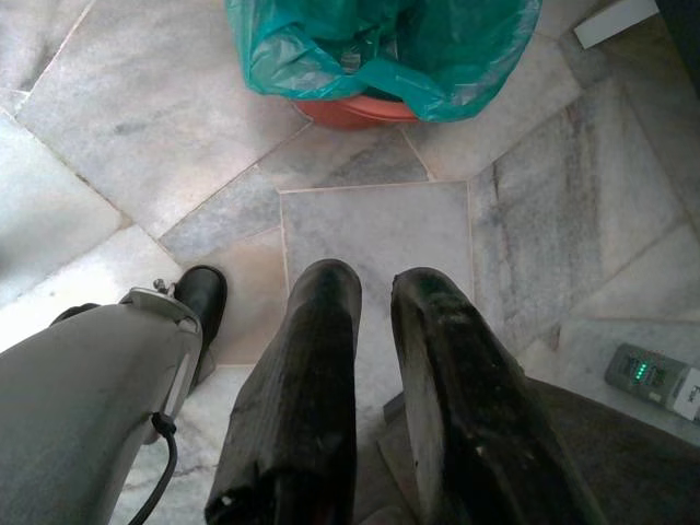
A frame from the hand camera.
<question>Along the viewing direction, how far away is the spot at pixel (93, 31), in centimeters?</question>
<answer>56.9 centimeters</answer>
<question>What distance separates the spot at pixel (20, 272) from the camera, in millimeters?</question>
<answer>577 millimeters</answer>
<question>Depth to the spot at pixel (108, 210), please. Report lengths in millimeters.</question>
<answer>589 millimeters</answer>
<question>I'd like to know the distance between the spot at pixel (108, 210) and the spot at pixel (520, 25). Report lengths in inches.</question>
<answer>21.2 inches</answer>
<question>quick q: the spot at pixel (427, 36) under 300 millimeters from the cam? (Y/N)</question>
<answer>N</answer>
